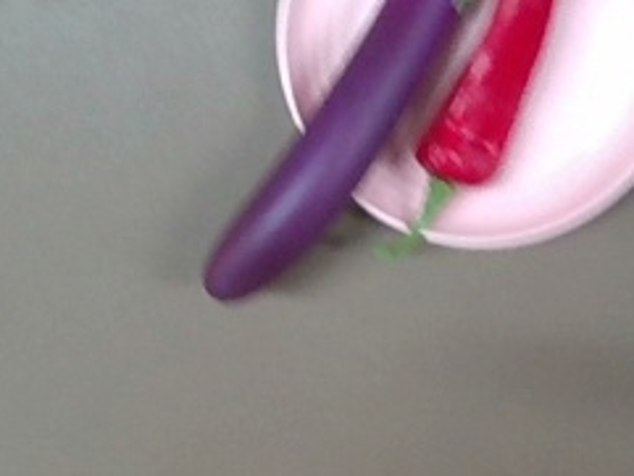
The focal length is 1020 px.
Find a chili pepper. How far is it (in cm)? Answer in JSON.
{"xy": [461, 148], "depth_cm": 48.7}
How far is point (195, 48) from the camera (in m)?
0.529
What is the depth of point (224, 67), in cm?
53.0
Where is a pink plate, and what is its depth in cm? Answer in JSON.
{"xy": [609, 93], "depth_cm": 50.8}
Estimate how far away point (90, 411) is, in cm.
58.3
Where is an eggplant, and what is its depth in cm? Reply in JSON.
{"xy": [317, 174], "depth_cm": 47.5}
